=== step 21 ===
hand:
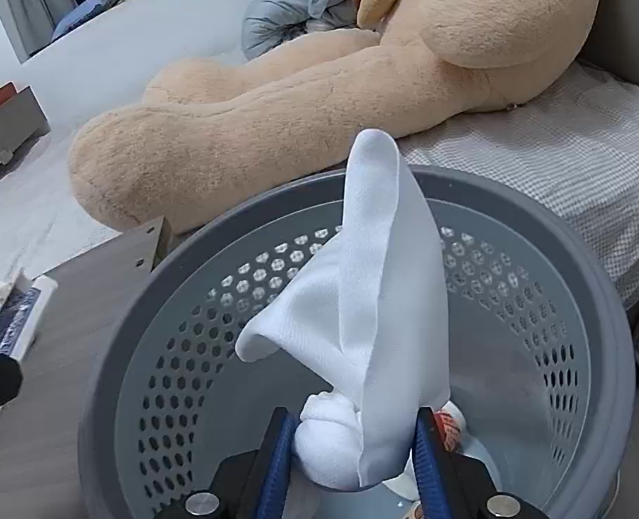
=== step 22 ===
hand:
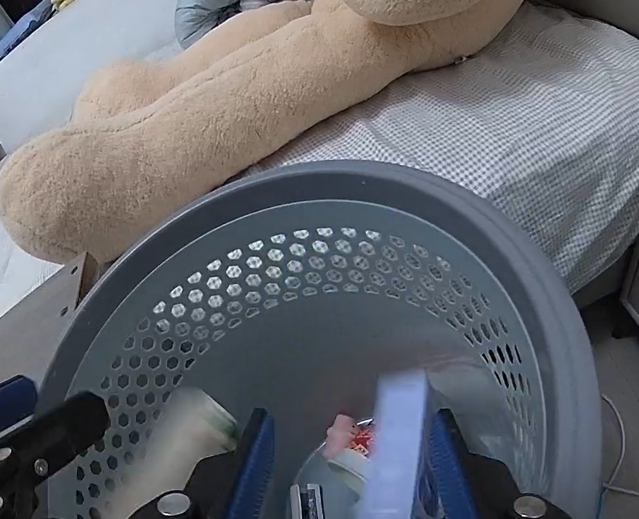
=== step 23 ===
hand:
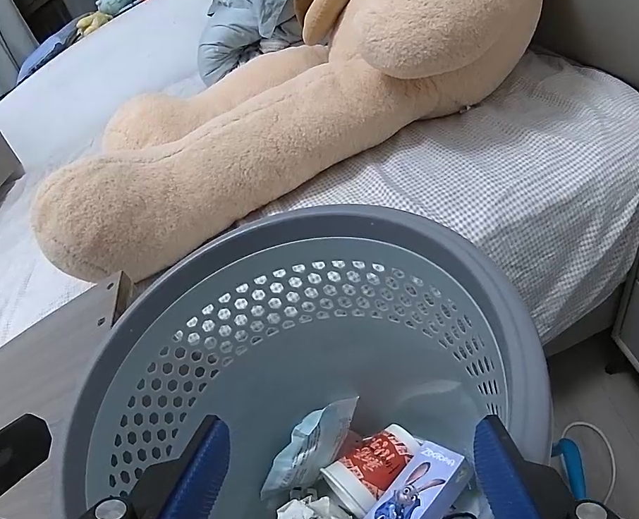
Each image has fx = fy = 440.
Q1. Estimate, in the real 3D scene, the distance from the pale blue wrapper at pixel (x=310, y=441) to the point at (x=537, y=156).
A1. 418 millimetres.

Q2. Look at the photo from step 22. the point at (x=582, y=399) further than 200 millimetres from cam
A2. Nope.

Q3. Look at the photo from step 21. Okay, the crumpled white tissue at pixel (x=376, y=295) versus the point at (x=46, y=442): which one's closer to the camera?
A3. The crumpled white tissue at pixel (x=376, y=295).

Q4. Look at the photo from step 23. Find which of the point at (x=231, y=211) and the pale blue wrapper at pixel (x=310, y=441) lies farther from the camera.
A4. The point at (x=231, y=211).

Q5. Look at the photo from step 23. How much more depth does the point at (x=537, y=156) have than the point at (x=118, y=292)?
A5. 120 millimetres.

